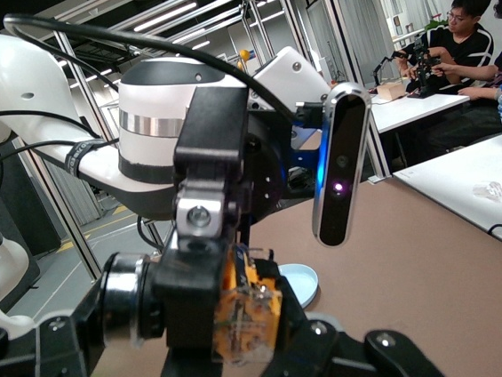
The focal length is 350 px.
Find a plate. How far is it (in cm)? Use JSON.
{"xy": [301, 276], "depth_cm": 85.2}
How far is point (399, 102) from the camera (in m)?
2.352
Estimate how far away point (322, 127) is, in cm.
19.6
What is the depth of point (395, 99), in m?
2.468
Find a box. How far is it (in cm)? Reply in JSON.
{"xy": [392, 90], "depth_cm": 243.5}
